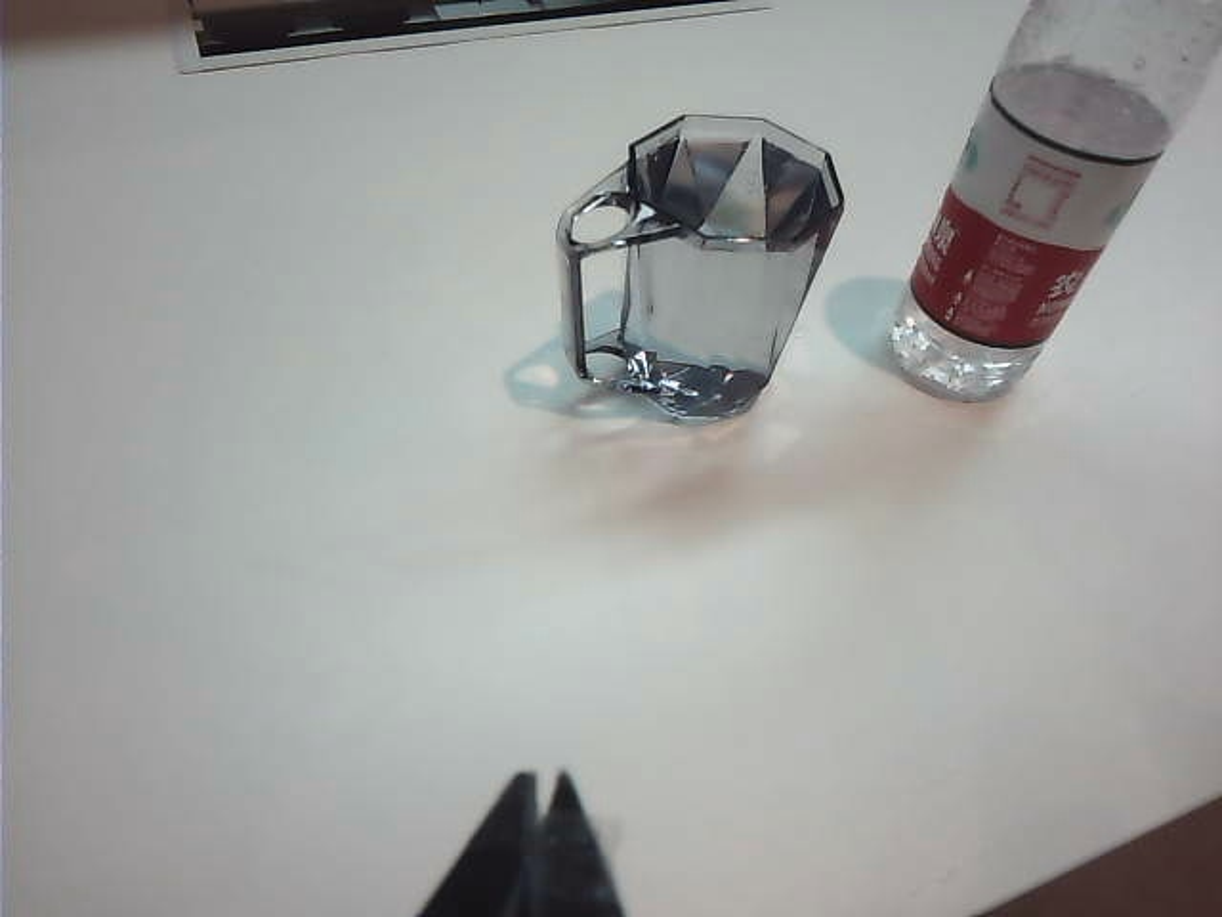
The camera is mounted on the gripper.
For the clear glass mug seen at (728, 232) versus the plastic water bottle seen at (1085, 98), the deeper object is the clear glass mug.
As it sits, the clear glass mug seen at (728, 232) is 10.3 cm tall.
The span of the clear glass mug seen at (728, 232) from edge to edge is 9.5 cm.
